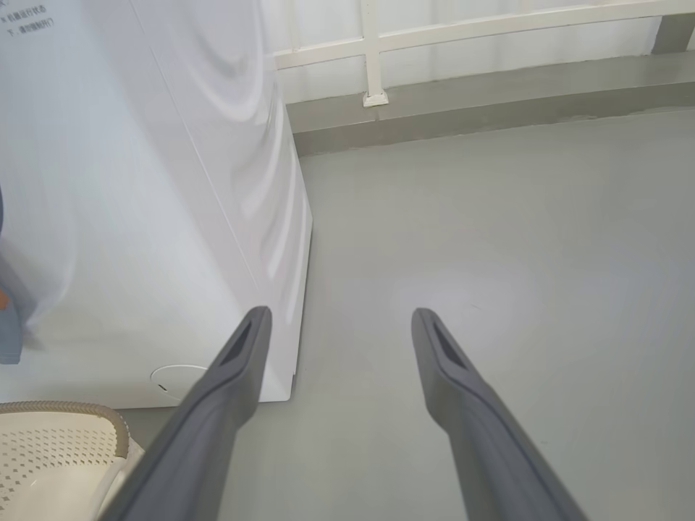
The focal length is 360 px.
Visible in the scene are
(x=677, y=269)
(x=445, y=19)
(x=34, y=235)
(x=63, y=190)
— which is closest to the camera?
(x=63, y=190)

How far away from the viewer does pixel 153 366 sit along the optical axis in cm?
40.2

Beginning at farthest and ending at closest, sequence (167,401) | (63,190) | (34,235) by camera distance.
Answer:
(167,401), (34,235), (63,190)

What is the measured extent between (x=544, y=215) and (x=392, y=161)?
420 mm

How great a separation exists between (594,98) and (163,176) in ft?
3.682

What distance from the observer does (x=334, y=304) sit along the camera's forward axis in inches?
24.92

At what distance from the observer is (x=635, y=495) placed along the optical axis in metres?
0.361

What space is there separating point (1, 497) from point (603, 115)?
1482 mm

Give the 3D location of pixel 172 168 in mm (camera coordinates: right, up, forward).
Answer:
(-126, 66, 252)

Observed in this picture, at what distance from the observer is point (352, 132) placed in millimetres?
1042

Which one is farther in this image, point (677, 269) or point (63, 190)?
point (677, 269)

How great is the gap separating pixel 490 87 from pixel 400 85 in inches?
10.88

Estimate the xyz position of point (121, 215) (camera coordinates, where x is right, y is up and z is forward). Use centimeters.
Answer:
(-17.3, 3.5, 26.3)

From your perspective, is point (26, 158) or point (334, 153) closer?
point (26, 158)

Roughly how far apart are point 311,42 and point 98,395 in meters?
1.033

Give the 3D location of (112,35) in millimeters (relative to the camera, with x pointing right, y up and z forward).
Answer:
(-135, 130, 202)

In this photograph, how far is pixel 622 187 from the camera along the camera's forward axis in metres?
0.763

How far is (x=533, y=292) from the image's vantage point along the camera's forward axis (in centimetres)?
58.9

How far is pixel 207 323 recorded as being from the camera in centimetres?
35.0

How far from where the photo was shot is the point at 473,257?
2.192 feet

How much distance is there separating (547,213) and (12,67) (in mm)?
802

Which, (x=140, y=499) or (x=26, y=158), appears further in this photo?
(x=26, y=158)

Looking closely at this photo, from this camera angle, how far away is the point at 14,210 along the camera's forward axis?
282 millimetres
